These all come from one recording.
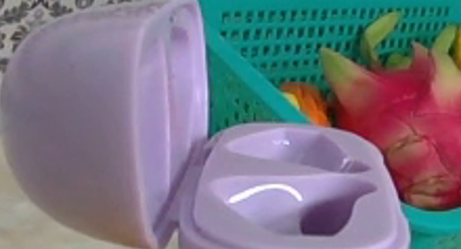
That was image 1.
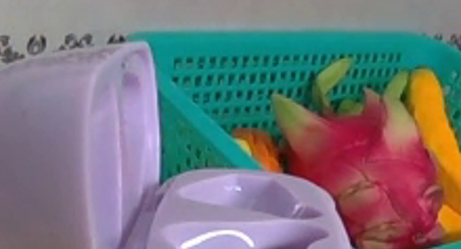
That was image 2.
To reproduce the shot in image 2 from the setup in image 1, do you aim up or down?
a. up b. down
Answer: a.
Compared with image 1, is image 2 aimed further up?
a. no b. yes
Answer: b.
